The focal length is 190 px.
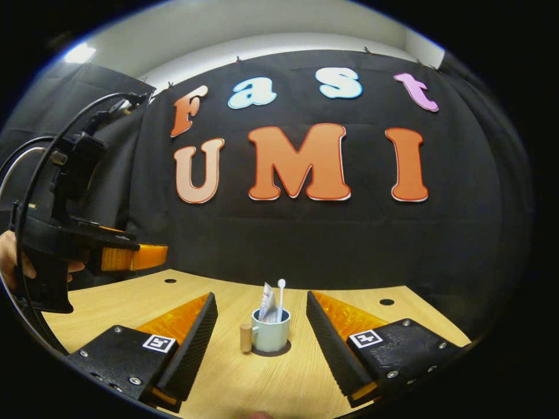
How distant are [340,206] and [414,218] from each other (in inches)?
10.90

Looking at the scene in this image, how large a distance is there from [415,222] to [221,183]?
729 mm

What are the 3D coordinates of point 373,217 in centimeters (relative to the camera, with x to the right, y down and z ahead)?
(31.0, 2.9, 55.6)

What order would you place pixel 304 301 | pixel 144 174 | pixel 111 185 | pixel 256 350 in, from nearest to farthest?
pixel 256 350
pixel 304 301
pixel 111 185
pixel 144 174

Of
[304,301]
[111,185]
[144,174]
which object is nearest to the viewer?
[304,301]

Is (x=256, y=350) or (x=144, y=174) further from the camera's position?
(x=144, y=174)

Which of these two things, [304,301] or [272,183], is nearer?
[304,301]

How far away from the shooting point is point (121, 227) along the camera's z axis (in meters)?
0.655

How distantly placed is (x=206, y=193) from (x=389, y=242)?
2.332 feet

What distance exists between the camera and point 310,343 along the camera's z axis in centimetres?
28.1

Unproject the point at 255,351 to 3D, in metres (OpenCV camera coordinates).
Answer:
(-0.034, 0.303, 0.251)

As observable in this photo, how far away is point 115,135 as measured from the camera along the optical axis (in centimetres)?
59.2

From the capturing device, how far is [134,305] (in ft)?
1.108

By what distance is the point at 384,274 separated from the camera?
553mm

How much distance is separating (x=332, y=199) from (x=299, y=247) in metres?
0.217

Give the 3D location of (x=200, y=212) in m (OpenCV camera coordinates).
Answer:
(-0.321, 0.014, 0.712)

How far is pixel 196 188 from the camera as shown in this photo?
712 mm

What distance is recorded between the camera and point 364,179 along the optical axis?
556 millimetres

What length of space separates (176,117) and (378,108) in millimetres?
942

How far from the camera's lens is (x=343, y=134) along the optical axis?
564mm

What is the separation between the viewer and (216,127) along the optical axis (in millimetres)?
687

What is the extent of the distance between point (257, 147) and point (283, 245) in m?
0.410
